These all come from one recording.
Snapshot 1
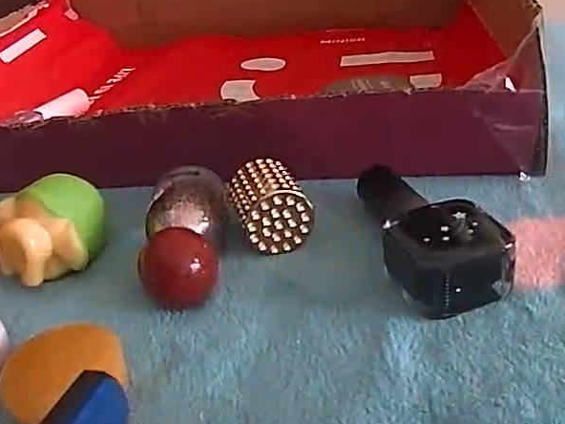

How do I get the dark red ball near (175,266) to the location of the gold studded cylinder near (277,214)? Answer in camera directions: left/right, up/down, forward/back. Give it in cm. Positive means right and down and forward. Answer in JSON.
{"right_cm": 3, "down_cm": -2, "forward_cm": 3}
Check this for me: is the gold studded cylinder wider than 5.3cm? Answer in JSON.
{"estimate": false}
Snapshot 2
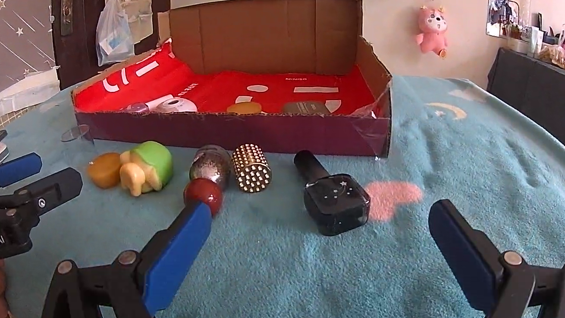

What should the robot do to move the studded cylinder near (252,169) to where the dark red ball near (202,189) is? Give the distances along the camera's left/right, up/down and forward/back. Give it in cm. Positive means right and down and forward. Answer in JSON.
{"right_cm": -3, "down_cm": 1, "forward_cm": -2}
